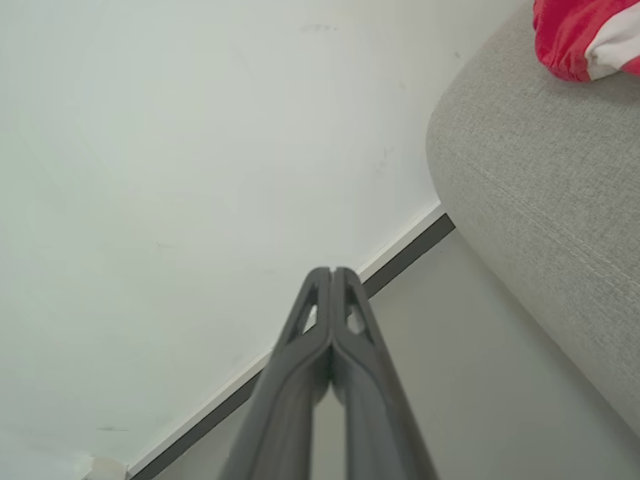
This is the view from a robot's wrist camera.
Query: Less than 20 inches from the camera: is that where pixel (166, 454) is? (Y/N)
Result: N
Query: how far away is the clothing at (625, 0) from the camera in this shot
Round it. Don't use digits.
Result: eight inches
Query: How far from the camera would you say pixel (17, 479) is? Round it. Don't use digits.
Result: thirty-nine inches
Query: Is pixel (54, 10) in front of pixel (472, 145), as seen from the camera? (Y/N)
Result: N
